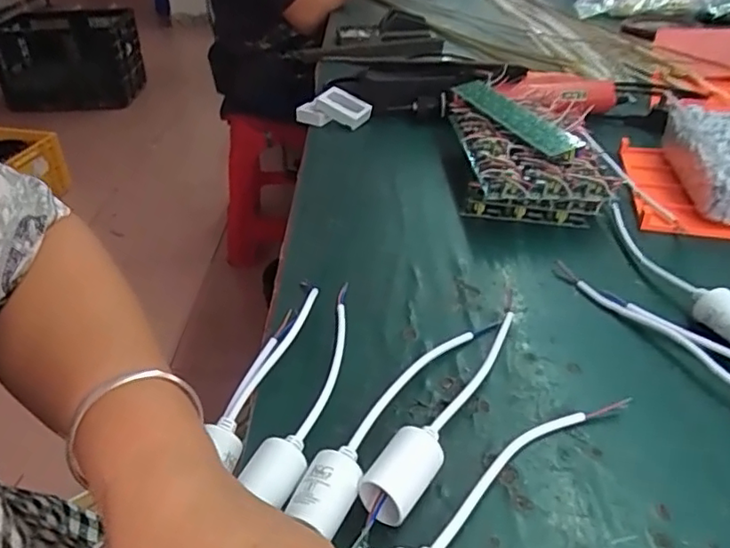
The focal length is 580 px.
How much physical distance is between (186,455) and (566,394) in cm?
23.6

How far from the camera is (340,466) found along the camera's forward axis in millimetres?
290

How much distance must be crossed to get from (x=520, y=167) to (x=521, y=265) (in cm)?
9.3

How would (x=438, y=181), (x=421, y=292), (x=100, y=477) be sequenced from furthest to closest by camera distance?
(x=438, y=181) > (x=421, y=292) > (x=100, y=477)

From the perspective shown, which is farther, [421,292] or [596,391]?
[421,292]

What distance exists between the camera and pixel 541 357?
392mm

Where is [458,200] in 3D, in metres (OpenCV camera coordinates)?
(0.087, -0.069, 0.559)

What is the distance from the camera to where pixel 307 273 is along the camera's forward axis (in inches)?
18.19

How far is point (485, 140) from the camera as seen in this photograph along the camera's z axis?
0.577 m

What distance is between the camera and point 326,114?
2.371 feet

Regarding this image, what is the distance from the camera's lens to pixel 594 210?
517 mm

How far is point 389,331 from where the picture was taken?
0.410 m

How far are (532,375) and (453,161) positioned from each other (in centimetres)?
32.2

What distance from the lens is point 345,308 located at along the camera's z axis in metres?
0.428

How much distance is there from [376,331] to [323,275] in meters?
0.077

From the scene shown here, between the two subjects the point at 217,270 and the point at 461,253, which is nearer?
the point at 461,253

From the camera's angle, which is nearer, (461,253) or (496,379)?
(496,379)

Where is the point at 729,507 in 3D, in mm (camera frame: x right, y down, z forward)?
(180, 116, 307)

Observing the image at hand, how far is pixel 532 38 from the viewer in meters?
1.066

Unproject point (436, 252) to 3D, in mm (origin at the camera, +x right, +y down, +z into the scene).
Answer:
(58, -18, 489)

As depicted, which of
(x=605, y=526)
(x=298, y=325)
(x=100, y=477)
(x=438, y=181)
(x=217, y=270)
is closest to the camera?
(x=100, y=477)

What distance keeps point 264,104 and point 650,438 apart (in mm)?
1466

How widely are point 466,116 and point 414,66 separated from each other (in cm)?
16.3
